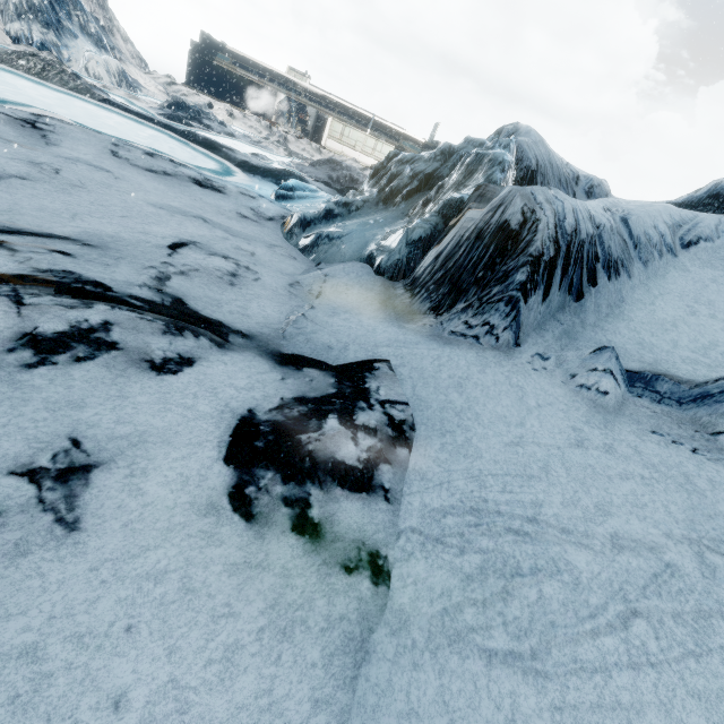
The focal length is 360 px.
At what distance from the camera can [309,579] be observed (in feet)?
8.46

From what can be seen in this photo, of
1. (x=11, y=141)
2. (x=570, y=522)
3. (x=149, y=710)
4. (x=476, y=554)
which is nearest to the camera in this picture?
(x=149, y=710)

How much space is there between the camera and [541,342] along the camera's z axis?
546 centimetres

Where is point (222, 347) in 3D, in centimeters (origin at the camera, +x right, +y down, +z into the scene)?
(-167, -17, 434)

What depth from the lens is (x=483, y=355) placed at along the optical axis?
521 cm

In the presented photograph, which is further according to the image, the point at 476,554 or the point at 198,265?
the point at 198,265

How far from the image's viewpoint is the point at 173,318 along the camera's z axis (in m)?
4.39

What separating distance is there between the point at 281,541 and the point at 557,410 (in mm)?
3561

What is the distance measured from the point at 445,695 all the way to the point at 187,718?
1.45m

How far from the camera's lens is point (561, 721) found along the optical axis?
2.11 m

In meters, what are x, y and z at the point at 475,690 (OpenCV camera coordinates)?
(0.69, 2.01, 2.21)

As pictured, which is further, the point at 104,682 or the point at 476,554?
the point at 476,554

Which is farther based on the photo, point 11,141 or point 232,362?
point 11,141

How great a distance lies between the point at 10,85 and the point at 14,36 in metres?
12.5

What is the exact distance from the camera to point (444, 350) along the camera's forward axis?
534cm

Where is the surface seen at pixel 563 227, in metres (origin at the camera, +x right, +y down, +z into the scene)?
(3.23, -2.15, 5.80)

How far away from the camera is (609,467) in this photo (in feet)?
12.1

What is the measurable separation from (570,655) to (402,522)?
1.38m

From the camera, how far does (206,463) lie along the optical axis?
2.99m

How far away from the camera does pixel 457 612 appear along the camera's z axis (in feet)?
8.47

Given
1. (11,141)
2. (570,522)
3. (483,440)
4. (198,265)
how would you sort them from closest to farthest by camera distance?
(570,522) < (483,440) < (198,265) < (11,141)

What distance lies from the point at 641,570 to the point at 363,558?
2.17m

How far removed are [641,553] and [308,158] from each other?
114ft
